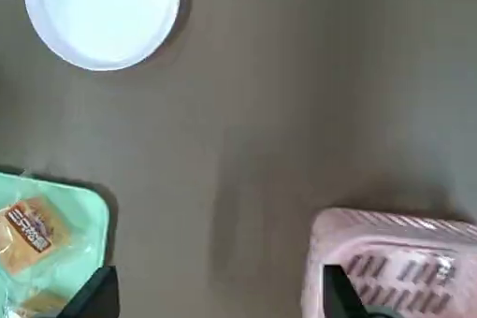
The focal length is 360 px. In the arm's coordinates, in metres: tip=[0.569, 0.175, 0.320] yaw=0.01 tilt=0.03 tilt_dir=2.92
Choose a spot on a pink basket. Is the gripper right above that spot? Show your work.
Pink basket: pixel (442, 273)
Going straight down, the gripper lands at: (243, 157)
Gap right in the image ~ 0.264 m
Gap up in the image ~ -0.157 m
Image right, in the arm's axes = (cos(yaw), sin(yaw)) = (cos(0.01), sin(0.01)) = (1.000, 0.010)
Image up, in the arm's axes = (-sin(yaw), cos(yaw)) = (-0.010, 1.000)
Move = gap right * image right + gap up * image up = 0.264 * (1.000, 0.010) + (-0.157) * (-0.010, 1.000) = (0.266, -0.154) m
Goal = tip + move = (0.569, 0.175) + (0.266, -0.154) = (0.835, 0.021) m
Distance to move = sqrt(0.266**2 + (-0.154)**2) = 0.307 m
Lined up (within 0.02 m)? 0.307 >= 0.02, so no
